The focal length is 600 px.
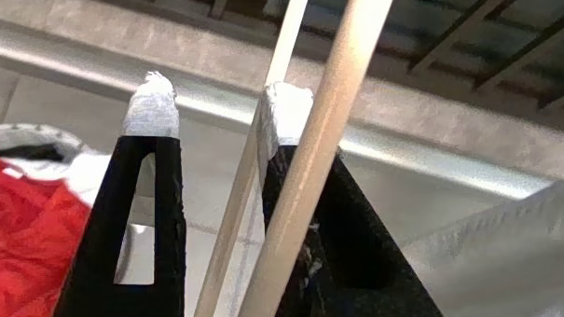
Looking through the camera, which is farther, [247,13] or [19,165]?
[247,13]

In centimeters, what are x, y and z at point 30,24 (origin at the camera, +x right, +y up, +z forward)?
(-46.4, 24.8, 105.9)

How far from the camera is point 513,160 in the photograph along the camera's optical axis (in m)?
1.224

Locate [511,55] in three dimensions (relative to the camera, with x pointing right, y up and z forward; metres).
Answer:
(0.384, 0.179, 1.124)

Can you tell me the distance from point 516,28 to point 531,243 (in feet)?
1.800

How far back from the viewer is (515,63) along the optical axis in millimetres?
1101

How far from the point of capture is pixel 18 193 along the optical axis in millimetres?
894

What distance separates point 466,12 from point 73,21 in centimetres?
67.5

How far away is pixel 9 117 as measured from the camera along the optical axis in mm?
1253

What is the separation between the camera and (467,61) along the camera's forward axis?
115.7 cm

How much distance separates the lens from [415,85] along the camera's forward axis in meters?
1.182

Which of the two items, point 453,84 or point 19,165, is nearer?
point 19,165

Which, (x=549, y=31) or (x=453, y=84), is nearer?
(x=549, y=31)

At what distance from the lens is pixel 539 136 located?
1244 millimetres

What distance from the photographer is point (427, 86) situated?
3.858ft

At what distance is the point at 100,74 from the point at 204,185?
33.2 cm

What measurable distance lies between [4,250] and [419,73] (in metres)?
0.778

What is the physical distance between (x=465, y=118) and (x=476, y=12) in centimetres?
28.1

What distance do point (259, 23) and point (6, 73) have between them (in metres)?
0.591

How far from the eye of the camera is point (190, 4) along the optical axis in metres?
1.095

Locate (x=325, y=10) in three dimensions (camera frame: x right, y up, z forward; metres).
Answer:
(0.072, 0.259, 1.083)
